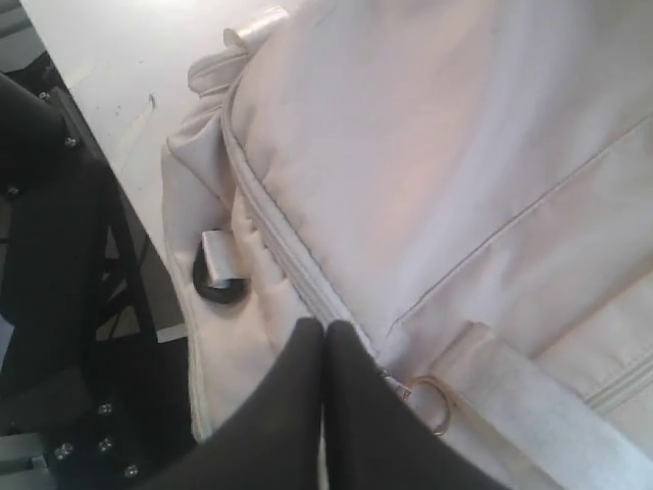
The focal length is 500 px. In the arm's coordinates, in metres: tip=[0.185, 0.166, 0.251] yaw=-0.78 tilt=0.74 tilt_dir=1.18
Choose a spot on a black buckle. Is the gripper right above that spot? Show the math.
Black buckle: pixel (216, 277)
Going straight down, the gripper lands at: (422, 376)
Error right in the image ≈ -0.103 m
Error up in the image ≈ 0.050 m
Image right, in the arm's axes = (cos(yaw), sin(yaw)) = (cos(-0.78), sin(-0.78)) = (0.711, -0.703)
Image up, in the arm's axes = (-sin(yaw), cos(yaw)) = (0.703, 0.711)
Move = error right × image right + error up × image up = -0.103 × (0.711, -0.703) + 0.050 × (0.703, 0.711) = (-0.038, 0.108) m
New position = tip + move = (0.185, 0.166) + (-0.038, 0.108) = (0.147, 0.274) m
Distance to move = √((-0.038)² + 0.108²) = 0.114 m
Lined up (within 0.02 m)? 0.114 ≥ 0.02, so no
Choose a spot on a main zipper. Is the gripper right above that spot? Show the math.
Main zipper: pixel (281, 239)
Going straight down, the gripper lands at: (422, 376)
Error right in the image ≈ -0.060 m
Error up in the image ≈ 0.065 m
Image right, in the arm's axes = (cos(yaw), sin(yaw)) = (cos(-0.78), sin(-0.78)) = (0.711, -0.703)
Image up, in the arm's axes = (-sin(yaw), cos(yaw)) = (0.703, 0.711)
Move = error right × image right + error up × image up = -0.060 × (0.711, -0.703) + 0.065 × (0.703, 0.711) = (0.003, 0.088) m
New position = tip + move = (0.185, 0.166) + (0.003, 0.088) = (0.188, 0.254) m
Distance to move = √(0.003² + 0.088²) = 0.088 m
Lined up (within 0.02 m)? 0.088 ≥ 0.02, so no
